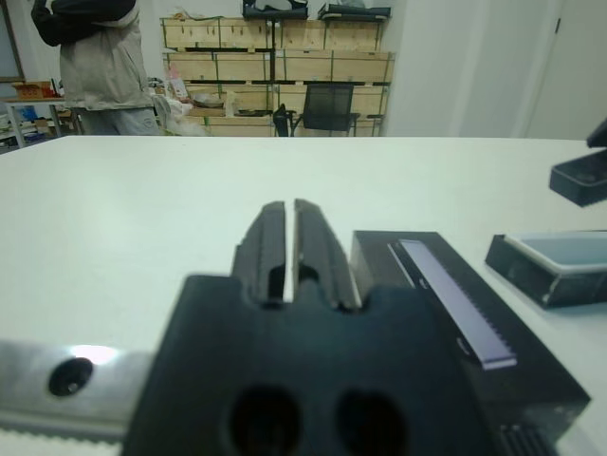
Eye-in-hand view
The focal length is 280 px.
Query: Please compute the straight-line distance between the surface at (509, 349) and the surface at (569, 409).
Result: 0.8 in
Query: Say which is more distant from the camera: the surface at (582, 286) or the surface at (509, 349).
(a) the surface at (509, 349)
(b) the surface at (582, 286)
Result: (b)
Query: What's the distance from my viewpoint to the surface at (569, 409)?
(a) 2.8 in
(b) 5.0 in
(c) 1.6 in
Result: (a)
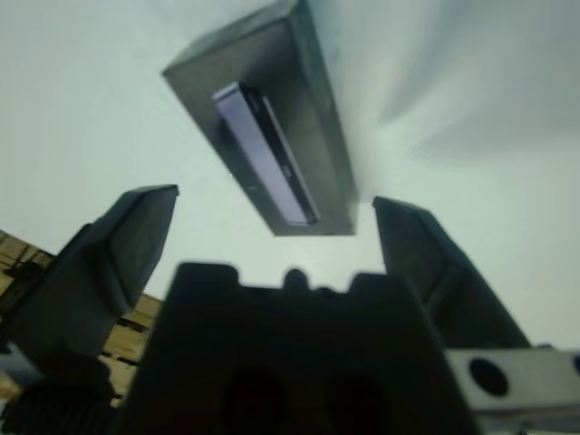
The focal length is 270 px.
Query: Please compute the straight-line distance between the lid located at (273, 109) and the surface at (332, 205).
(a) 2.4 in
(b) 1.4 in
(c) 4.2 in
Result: (a)
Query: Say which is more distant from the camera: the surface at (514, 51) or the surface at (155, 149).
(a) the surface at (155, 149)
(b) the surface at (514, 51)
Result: (a)
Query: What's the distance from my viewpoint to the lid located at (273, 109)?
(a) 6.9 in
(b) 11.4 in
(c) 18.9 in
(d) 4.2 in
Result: (d)
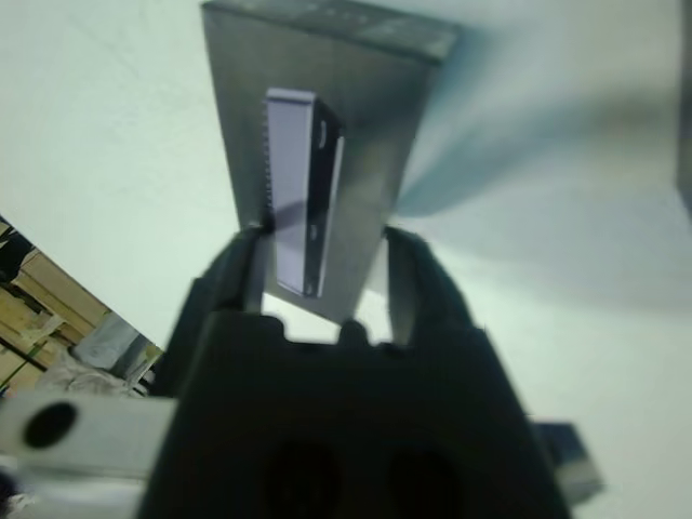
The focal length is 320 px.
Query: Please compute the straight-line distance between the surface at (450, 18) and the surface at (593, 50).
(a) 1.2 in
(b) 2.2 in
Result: (a)
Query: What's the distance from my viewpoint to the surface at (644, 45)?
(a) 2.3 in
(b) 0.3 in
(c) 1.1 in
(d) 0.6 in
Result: (a)
